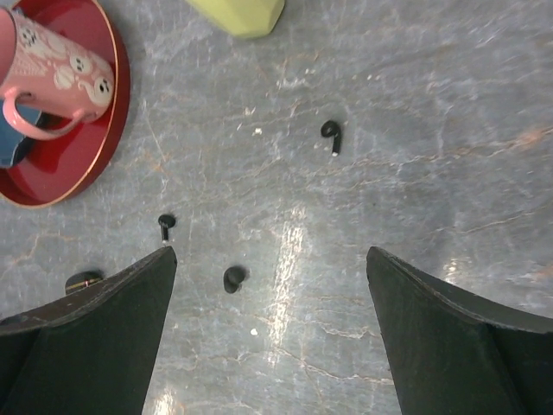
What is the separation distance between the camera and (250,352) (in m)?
0.34

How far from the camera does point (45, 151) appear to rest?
47.6 cm

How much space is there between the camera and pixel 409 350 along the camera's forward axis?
103mm

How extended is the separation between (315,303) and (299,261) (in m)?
0.04

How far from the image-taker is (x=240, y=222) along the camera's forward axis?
0.35 m

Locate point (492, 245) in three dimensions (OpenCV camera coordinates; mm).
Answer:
(170, 29, 261)

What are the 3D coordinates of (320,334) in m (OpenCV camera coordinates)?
(0.043, 0.117, 0.313)

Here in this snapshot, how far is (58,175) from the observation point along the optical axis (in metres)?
0.46

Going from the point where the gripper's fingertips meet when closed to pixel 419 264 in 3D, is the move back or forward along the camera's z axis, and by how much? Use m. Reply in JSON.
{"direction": "forward", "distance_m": 0.133}

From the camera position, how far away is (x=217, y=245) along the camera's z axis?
36.1 cm

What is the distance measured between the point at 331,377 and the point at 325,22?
0.33m

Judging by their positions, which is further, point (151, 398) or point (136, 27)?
point (136, 27)

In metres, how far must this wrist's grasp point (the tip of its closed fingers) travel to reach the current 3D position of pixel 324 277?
0.18

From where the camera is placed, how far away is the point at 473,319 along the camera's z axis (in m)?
0.07

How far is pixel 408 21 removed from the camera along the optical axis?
291 mm

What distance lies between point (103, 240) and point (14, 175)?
0.684ft

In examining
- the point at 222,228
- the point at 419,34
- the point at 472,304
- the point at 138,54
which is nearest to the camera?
the point at 472,304

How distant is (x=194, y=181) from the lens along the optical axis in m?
0.38

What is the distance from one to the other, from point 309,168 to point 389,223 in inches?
3.50

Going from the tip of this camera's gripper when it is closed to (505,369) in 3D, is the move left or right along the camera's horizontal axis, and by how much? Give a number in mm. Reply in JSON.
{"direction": "right", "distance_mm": 44}

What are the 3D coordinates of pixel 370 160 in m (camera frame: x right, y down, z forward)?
(0.085, -0.043, 0.300)

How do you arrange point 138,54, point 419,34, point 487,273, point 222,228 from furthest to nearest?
point 138,54
point 222,228
point 419,34
point 487,273

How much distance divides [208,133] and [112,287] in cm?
29.2

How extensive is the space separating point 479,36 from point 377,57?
80 mm

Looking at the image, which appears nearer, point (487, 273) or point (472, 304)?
point (472, 304)

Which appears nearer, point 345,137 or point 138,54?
point 345,137

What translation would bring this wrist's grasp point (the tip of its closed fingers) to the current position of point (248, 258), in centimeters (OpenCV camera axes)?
(-2.5, 3.0, 19.7)
